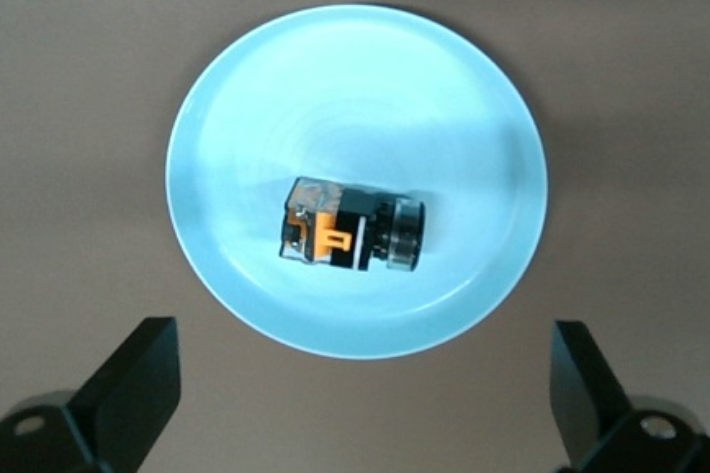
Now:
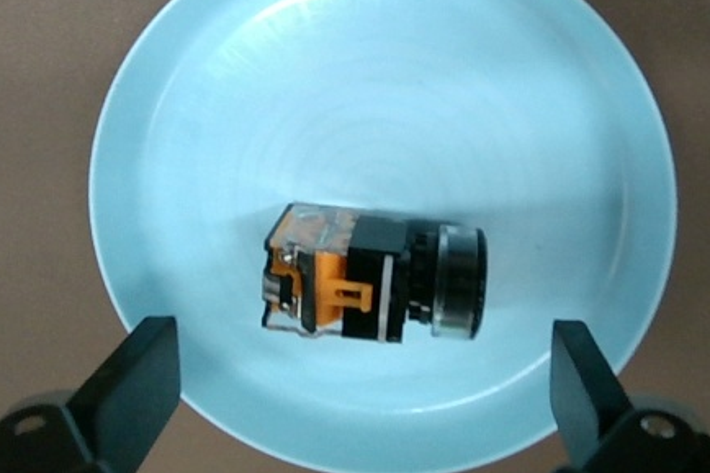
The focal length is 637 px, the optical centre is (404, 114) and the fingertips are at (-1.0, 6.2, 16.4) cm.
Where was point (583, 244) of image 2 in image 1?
[489, 213]
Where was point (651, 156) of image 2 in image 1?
[534, 161]
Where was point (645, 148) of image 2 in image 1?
[531, 155]
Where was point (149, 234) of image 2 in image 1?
[202, 192]
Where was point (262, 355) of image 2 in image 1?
[277, 276]
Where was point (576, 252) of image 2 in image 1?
[485, 218]
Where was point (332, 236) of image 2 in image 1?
[327, 201]
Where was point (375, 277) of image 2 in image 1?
[353, 229]
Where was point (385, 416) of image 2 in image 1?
[354, 320]
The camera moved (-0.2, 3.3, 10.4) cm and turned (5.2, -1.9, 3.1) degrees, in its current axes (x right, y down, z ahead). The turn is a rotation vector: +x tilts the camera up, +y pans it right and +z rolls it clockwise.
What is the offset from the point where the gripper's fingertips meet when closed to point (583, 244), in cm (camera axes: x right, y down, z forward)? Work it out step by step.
Match in image 1: (489, 213)
Lens distortion: small
With the camera's turn undone = (489, 213) rotated by (-5.2, 1.9, -3.1) degrees = (519, 268)
Parallax in x = 519 - 583 = -64 px
Pixels from centre = 519 - 404 = 115 px
Depth = (focal length * move right - pixels from centre * move ahead) / parallax = (637 * (-0.2) - 115 * 10.4) / (-64) = (-127.4 - 1196) / (-64) = -1323.4 / (-64) = 20.7 cm
Right of the camera = (x - centre x) * depth / focal length = (583 - 404) * 20.7 / 637 = 5.8 cm
Down from the camera = (y - centre y) * depth / focal length = (244 - 114) * 20.7 / 637 = 4.2 cm
From the fingertips = (right, down, depth) - fingertips = (5.8, 4.2, 20.7) - (-1.0, 6.2, 16.4) = (6.8, -2.0, 4.3) cm
Between the fingers? no
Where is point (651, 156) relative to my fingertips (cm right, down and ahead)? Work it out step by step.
Match in image 1: (534, 161)
Lens distortion: small
With the camera's turn undone = (534, 161) rotated by (-5.2, 1.9, -3.1) degrees = (562, 212)
Parallax in x = 562 - 651 = -89 px
Pixels from centre = 562 - 404 = 158 px
Depth = (focal length * move right - pixels from centre * move ahead) / parallax = (637 * (-0.2) - 158 * 10.4) / (-89) = (-127.4 - 1643.2) / (-89) = -1770.6 / (-89) = 19.9 cm
Right of the camera = (x - centre x) * depth / focal length = (651 - 404) * 19.9 / 637 = 7.7 cm
Down from the camera = (y - centre y) * depth / focal length = (156 - 114) * 19.9 / 637 = 1.3 cm
From the fingertips = (right, down, depth) - fingertips = (7.7, 1.3, 19.9) - (-1.0, 6.2, 16.4) = (8.7, -4.9, 3.5) cm
Between the fingers? no
